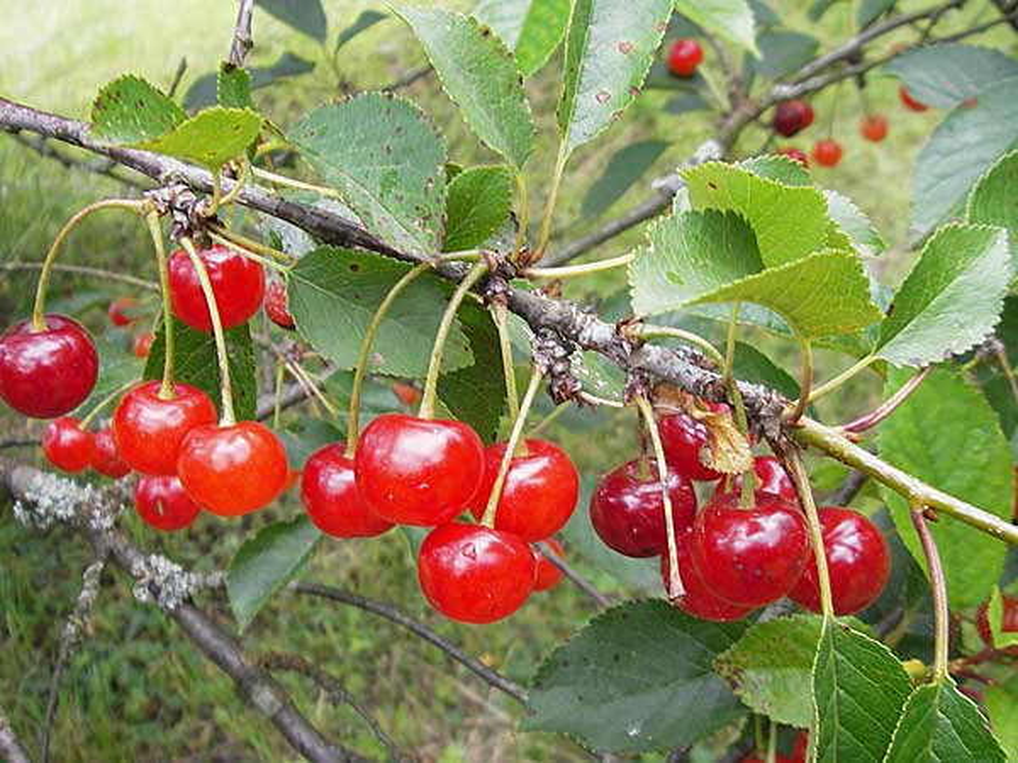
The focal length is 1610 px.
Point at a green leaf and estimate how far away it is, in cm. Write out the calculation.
Pixel: (956, 468)
Edge pixels: (930, 375), (978, 604)
Size in the image = sqrt((978 - 930)**2 + (604 - 375)**2) = 234 px
Actual size ~ 4.6 cm
Distance = focal length * actual size / size in the image = 1610 * 4.6 / 234 = 31.6 cm
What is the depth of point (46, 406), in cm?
30.1
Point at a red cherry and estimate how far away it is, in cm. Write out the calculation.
Pixel: (418, 468)
Edge pixels: (355, 465), (482, 472)
Size in the image = sqrt((482 - 355)**2 + (472 - 465)**2) = 127 px
Actual size ~ 2.0 cm
Distance = focal length * actual size / size in the image = 1610 * 2.0 / 127 = 25.4 cm
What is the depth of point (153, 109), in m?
0.252
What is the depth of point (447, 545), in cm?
25.4
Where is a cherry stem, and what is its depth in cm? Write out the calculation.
Pixel: (665, 497)
Edge pixels: (643, 397), (679, 597)
Size in the image = sqrt((679 - 643)**2 + (597 - 397)**2) = 203 px
Actual size ~ 3.1 cm
Distance = focal length * actual size / size in the image = 1610 * 3.1 / 203 = 24.6 cm
